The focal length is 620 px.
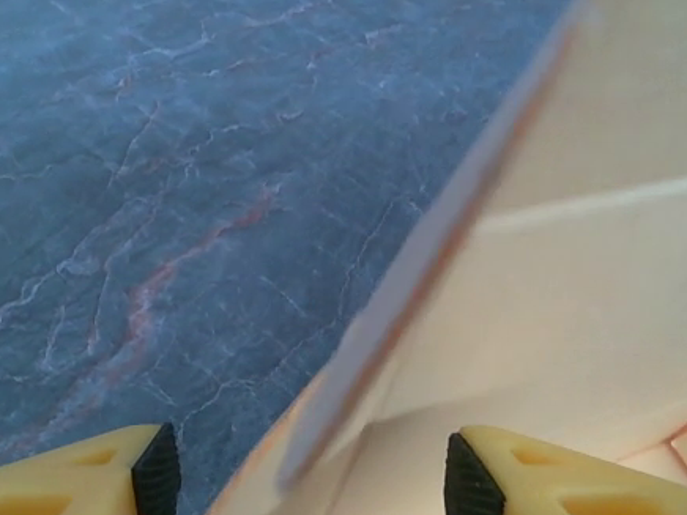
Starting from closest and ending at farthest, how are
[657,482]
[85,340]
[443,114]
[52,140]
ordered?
[657,482]
[85,340]
[52,140]
[443,114]

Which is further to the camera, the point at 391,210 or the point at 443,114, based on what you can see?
the point at 443,114

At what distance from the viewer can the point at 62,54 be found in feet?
0.867

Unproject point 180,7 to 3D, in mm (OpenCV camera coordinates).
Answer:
(-85, -130, 311)

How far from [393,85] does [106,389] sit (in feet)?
0.703

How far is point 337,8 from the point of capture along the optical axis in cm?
35.5

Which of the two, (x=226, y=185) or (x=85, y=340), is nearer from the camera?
(x=85, y=340)

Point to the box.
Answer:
[627,270]

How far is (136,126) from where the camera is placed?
0.251m

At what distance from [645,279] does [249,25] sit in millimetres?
268

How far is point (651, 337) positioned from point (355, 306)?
0.387 ft

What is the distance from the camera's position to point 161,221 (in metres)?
0.227

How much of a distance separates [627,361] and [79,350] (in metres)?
0.151

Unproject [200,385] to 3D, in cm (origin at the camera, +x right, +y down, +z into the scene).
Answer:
(-4.5, 4.0, 19.4)

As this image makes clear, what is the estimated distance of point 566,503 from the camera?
73 millimetres

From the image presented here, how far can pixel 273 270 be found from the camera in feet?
0.752

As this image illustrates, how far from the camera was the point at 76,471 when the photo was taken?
0.240ft

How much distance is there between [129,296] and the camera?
20.5 centimetres
